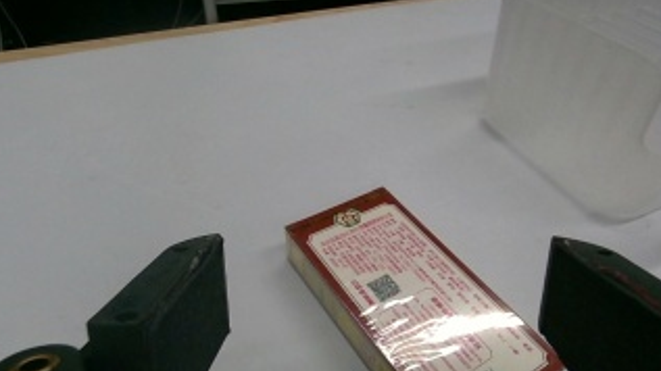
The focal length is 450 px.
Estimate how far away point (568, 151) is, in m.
0.258
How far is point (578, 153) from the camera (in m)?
0.252
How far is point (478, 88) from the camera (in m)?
0.360
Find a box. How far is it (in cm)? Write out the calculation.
Location: (422, 317)
Edge pixels: (359, 355), (470, 271)
Apparent size = √((470 − 359)² + (355 − 271)²) = 139 px
Real size ≈ 6.1 cm
Distance from the camera = focal length × real size ÷ apparent size = 450 × 6.1 ÷ 139 = 19.7 cm
